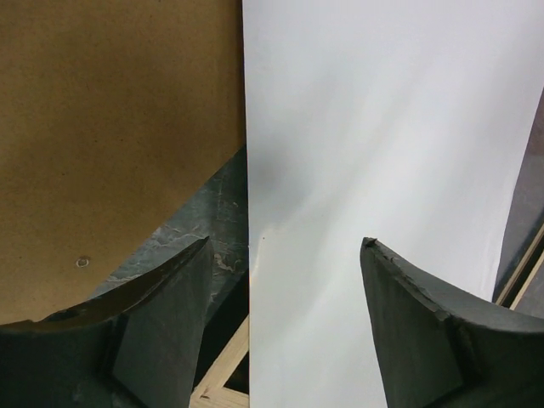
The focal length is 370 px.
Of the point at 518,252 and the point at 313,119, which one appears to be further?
the point at 518,252

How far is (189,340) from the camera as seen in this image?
0.373 ft

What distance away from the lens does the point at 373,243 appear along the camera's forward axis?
13.4 centimetres

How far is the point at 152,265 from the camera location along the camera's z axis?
0.552 ft

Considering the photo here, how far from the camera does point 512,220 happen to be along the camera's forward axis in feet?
1.22

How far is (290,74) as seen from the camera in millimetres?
176

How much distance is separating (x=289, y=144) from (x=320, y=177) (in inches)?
1.16

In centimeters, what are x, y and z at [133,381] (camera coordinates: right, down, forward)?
(-2.8, 3.6, 7.5)

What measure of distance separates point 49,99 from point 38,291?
2.83 inches

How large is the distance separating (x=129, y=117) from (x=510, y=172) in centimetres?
34.1

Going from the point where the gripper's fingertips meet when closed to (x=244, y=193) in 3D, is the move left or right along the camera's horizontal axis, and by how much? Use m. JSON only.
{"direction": "left", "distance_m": 0.020}

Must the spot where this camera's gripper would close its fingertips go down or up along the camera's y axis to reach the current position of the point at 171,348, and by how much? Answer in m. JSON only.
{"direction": "down", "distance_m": 0.020}

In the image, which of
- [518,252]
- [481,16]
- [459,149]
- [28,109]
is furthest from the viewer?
[518,252]

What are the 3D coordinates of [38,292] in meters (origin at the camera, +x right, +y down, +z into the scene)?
(-0.089, 0.034, 0.143)

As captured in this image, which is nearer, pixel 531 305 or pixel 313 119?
pixel 313 119

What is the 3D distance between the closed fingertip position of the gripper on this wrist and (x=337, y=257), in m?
0.10

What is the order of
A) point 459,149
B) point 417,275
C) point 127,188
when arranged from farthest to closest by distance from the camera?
1. point 459,149
2. point 127,188
3. point 417,275

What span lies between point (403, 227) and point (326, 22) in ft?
0.50

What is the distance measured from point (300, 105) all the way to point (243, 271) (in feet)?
0.30

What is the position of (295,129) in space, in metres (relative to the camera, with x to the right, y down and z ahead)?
(0.012, -0.038, 0.187)

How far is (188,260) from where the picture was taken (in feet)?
0.38

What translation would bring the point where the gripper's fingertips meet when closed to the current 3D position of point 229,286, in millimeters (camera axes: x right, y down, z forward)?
(-28, 26, 46)

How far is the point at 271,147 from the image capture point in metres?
0.18

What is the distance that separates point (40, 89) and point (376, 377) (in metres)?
0.31

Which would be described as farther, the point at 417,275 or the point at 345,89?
the point at 345,89

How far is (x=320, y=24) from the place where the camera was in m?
0.18

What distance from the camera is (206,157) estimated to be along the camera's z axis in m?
0.16
